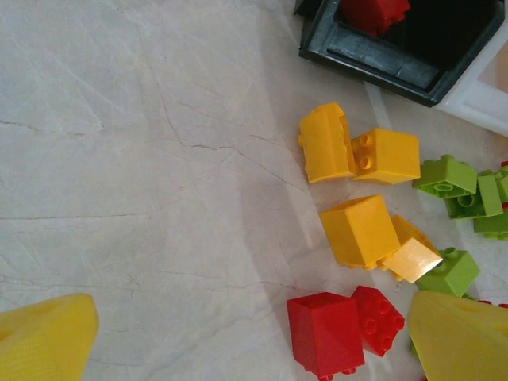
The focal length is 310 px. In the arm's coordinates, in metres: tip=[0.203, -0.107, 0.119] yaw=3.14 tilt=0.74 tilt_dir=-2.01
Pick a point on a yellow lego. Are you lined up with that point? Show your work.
Yellow lego: pixel (323, 139)
Going straight down, the gripper lands at: (189, 283)
Gap right in the image ≈ 0.077 m
Gap up in the image ≈ 0.089 m
Image right, in the arm's axes = (cos(yaw), sin(yaw)) = (cos(3.14), sin(3.14)) = (-1.000, 0.002)
Image up, in the arm's axes = (-sin(yaw), cos(yaw)) = (-0.002, -1.000)
Move = gap right × image right + gap up × image up = 0.077 × (-1.000, 0.002) + 0.089 × (-0.002, -1.000) = (-0.077, -0.089) m
Target = tip + move = (0.203, -0.107) + (-0.077, -0.089) = (0.126, -0.196) m
Distance to move = √((-0.077)² + (-0.089)²) = 0.118 m
Lined up (within 0.02 m)? 0.118 ≥ 0.02, so no
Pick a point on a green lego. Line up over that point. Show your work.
Green lego: pixel (447, 178)
Going straight down, the gripper lands at: (189, 283)
Gap right in the image ≈ 0.180 m
Gap up in the image ≈ 0.070 m
Image right, in the arm's axes = (cos(yaw), sin(yaw)) = (cos(3.14), sin(3.14)) = (-1.000, 0.002)
Image up, in the arm's axes = (-sin(yaw), cos(yaw)) = (-0.002, -1.000)
Move = gap right × image right + gap up × image up = 0.180 × (-1.000, 0.002) + 0.070 × (-0.002, -1.000) = (-0.180, -0.070) m
Target = tip + move = (0.203, -0.107) + (-0.180, -0.070) = (0.023, -0.177) m
Distance to move = √((-0.180)² + (-0.070)²) = 0.193 m
Lined up to begin with (within 0.02 m)? 0.193 ≥ 0.02, so no
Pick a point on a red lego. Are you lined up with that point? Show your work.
Red lego: pixel (323, 319)
Going straight down, the gripper lands at: (189, 283)
Gap right in the image ≈ 0.071 m
Gap up in the image ≈ -0.021 m
Image right, in the arm's axes = (cos(yaw), sin(yaw)) = (cos(3.14), sin(3.14)) = (-1.000, 0.002)
Image up, in the arm's axes = (-sin(yaw), cos(yaw)) = (-0.002, -1.000)
Move = gap right × image right + gap up × image up = 0.071 × (-1.000, 0.002) + (-0.021) × (-0.002, -1.000) = (-0.071, 0.021) m
Target = tip + move = (0.203, -0.107) + (-0.071, 0.021) = (0.132, -0.086) m
Distance to move = √((-0.071)² + 0.021²) = 0.074 m
Lined up (within 0.02 m)? 0.074 ≥ 0.02, so no
